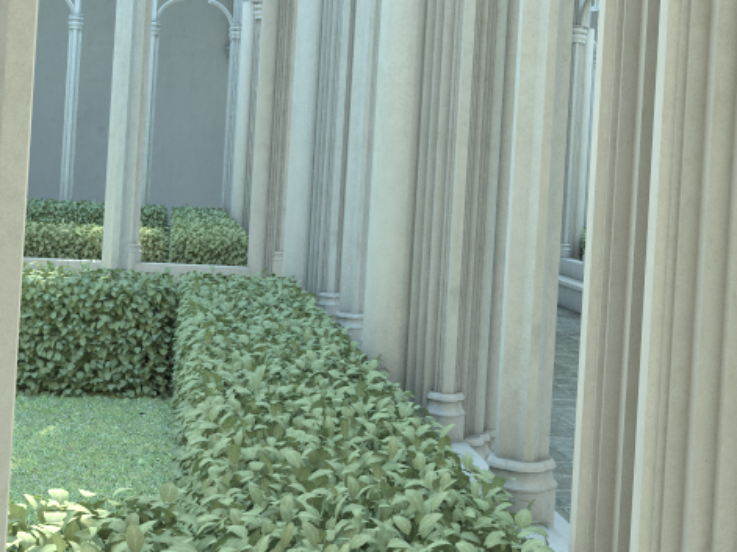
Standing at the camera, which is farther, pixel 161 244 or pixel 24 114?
pixel 161 244

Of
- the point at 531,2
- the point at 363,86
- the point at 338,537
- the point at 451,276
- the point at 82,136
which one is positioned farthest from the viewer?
the point at 82,136

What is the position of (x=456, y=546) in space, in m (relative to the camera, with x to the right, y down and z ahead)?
(0.23, 0.70, 3.66)

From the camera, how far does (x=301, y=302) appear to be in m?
9.22

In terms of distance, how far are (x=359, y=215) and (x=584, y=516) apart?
6348 millimetres

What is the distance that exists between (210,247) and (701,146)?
44.5ft

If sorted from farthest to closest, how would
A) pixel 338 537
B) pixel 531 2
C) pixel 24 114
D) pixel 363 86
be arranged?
pixel 363 86
pixel 531 2
pixel 338 537
pixel 24 114

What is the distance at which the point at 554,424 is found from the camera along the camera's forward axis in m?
10.2

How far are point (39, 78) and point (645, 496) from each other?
85.4 feet

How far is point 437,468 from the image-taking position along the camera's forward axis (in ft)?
14.4

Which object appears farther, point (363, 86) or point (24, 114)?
point (363, 86)

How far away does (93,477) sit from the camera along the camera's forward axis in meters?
7.57

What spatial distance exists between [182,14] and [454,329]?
885 inches

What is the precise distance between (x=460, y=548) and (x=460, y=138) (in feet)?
10.4

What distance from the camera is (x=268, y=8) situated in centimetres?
1541

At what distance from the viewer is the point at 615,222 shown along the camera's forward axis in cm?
312

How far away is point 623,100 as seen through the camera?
3096mm

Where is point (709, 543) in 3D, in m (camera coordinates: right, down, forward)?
(0.67, 0.52, 2.73)

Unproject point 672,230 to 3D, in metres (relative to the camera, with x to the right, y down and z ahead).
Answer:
(0.60, -0.09, 2.72)

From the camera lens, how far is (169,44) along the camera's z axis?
27.8 m

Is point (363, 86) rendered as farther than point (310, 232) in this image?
No

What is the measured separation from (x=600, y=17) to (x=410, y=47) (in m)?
3.30

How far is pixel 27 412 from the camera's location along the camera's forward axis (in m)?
9.28
